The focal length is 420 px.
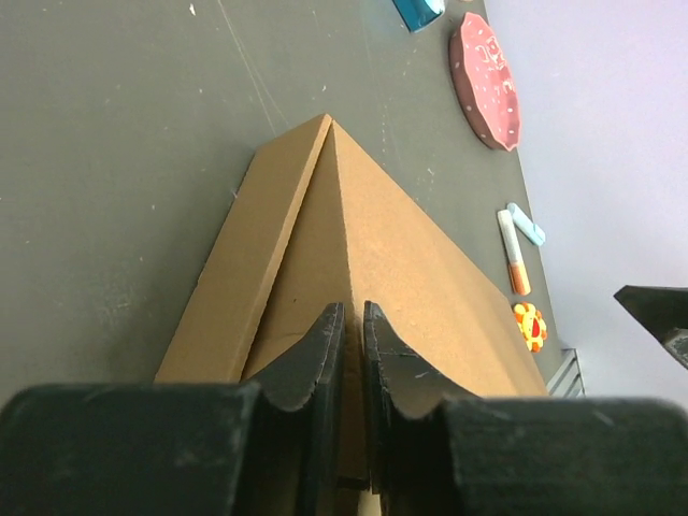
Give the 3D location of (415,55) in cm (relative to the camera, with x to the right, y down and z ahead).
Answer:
(7.4, -22.8, 46.9)

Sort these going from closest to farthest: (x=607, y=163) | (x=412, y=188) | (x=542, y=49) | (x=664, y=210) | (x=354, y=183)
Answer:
(x=354, y=183) < (x=412, y=188) < (x=664, y=210) < (x=607, y=163) < (x=542, y=49)

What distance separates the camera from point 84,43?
19.9cm

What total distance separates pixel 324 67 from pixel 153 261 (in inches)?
8.59

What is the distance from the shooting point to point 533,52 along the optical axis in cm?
71.4

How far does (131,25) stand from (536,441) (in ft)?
0.871

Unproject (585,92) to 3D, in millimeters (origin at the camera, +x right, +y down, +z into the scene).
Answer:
(381, -268, 671)

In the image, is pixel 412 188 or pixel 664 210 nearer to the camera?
pixel 412 188

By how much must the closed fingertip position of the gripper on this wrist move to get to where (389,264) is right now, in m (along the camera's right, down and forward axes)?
(0.018, -0.016, 0.044)

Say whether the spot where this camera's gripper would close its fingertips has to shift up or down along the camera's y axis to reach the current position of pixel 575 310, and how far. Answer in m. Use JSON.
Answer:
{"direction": "down", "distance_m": 0.068}

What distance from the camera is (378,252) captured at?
191 millimetres

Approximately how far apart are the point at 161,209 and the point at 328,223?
0.093m

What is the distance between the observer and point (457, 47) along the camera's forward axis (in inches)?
20.76

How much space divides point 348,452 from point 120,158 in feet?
0.571

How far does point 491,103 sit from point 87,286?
1.914 ft

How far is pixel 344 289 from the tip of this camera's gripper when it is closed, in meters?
0.011

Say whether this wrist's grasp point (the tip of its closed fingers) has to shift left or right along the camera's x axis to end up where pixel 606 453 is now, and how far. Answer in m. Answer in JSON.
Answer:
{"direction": "right", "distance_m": 0.018}

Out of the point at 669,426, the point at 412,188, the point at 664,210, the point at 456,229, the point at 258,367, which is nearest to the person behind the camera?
the point at 669,426

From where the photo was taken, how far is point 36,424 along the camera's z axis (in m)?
0.033

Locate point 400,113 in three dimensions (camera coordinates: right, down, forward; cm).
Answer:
(5.1, -14.6, 42.0)

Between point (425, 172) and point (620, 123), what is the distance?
16.41 inches

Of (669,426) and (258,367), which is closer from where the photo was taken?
(669,426)

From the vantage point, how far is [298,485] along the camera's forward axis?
0.202ft

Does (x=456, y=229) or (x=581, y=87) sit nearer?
(x=456, y=229)

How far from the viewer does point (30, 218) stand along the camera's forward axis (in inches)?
6.74

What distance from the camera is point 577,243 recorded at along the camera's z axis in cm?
69.8

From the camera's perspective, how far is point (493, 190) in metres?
0.582
